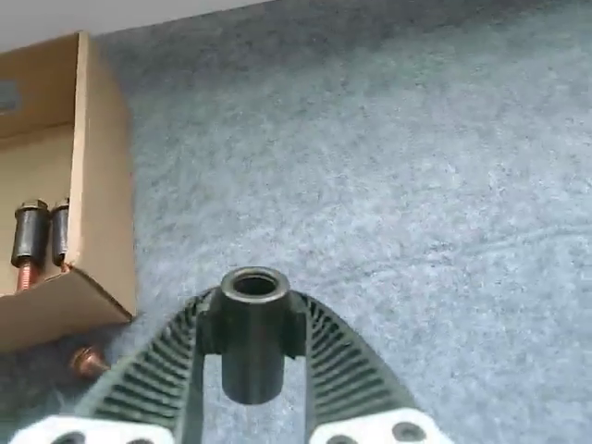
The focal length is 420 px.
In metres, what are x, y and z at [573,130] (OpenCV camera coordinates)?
(0.188, -0.056, 0.278)

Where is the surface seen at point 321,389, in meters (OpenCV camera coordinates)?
(0.007, 0.036, 0.087)

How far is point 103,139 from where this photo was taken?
257 millimetres

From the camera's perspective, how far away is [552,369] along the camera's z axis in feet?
0.653

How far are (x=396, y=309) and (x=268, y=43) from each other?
0.846ft

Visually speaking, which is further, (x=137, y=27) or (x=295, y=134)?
(x=137, y=27)

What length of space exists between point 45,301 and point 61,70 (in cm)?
18.7

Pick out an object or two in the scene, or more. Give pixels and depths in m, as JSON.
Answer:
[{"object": "black sleeve", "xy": [252, 351], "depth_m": 0.111}]

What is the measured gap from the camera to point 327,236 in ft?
0.831

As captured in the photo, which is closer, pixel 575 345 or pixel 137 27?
pixel 575 345

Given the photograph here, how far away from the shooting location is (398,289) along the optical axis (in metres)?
0.230

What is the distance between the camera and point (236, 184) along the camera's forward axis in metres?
0.282

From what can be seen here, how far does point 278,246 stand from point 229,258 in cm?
3.0

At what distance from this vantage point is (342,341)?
3.97 inches

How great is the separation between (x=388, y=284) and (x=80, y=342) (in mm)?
172

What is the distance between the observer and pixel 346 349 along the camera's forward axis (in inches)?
3.88

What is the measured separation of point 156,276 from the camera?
25.0 cm

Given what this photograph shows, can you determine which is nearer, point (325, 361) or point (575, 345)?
point (325, 361)
